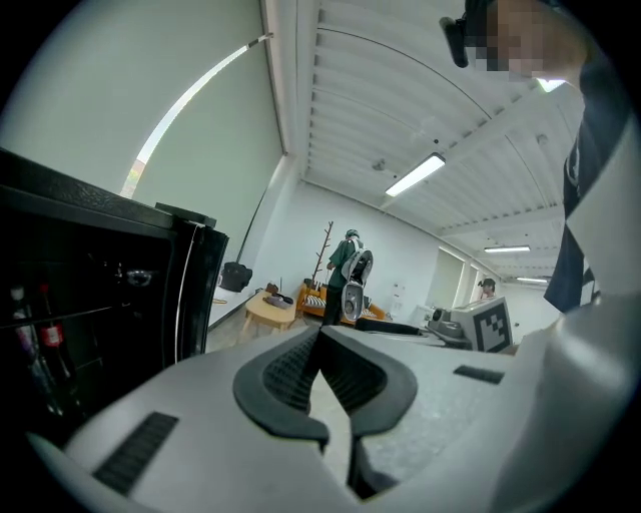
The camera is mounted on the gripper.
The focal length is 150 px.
Looking through the camera, the point at x=319, y=259 is about 7.5 feet away.
Straight-line distance, the point at x=260, y=190 to the point at x=319, y=259: 4.4 feet.
The range offset of the point at x=360, y=157 beyond the point at x=226, y=201 is 3.0 feet.
Measured from the camera, the point at x=229, y=167 is 3.7 feet away.
The Euclidean distance from the point at x=360, y=157 to the point at x=300, y=218 measures 5.6 feet.
In camera coordinates, the point at x=300, y=218 has a depth of 10.7 feet.
